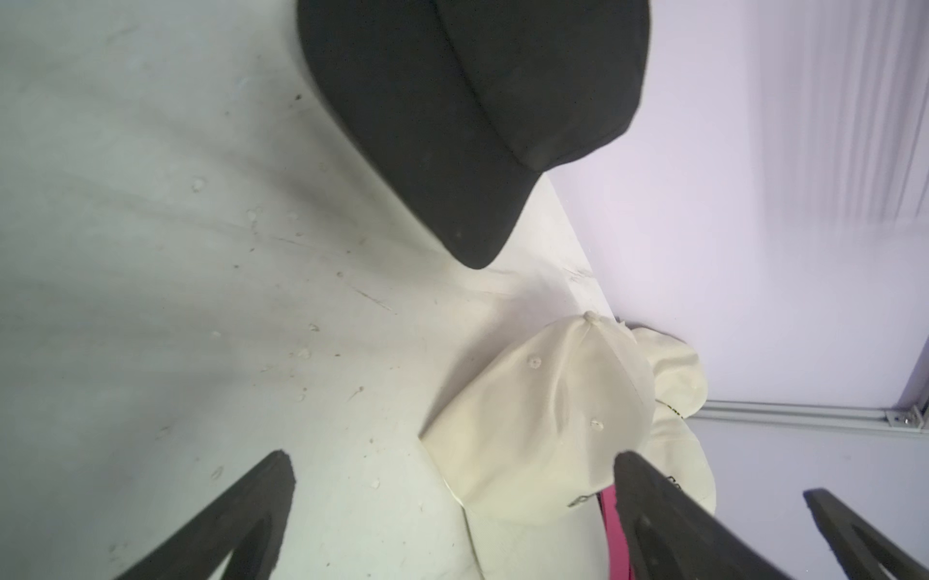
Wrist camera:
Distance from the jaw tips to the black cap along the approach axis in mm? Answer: 144mm
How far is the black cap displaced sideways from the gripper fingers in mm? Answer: right by 8mm
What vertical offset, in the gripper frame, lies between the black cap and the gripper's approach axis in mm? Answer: up by 96mm
